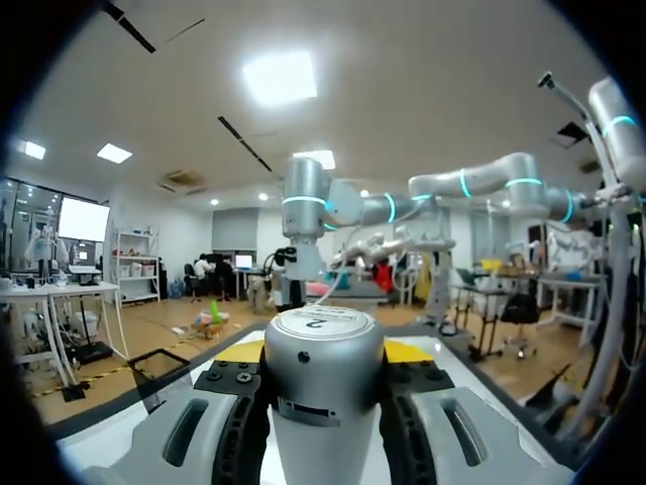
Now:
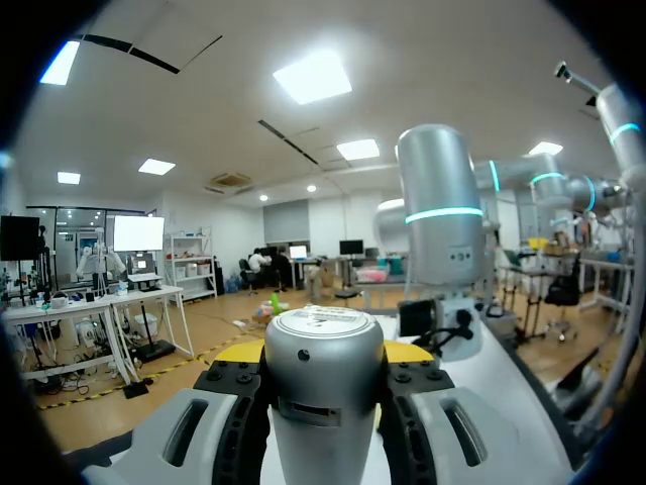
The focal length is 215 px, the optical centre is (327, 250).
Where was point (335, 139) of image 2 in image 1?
[292, 147]
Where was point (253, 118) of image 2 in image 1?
[214, 114]
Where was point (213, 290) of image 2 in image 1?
[156, 293]
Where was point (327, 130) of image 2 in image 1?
[285, 136]
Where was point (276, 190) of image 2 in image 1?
[227, 195]
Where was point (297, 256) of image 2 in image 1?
[242, 265]
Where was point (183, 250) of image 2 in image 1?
[129, 247]
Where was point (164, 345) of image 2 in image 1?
[101, 347]
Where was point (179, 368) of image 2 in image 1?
[115, 373]
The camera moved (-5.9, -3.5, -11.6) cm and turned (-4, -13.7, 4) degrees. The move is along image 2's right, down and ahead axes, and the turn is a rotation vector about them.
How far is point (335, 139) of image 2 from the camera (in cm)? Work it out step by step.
Same point in image 1: (292, 147)
Lens distortion: too large to triangulate
Depth by eye ≈ 290.0 cm
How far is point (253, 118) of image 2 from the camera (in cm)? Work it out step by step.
Same point in image 1: (214, 114)
Lens distortion: too large to triangulate
Depth by eye ≈ 212.9 cm
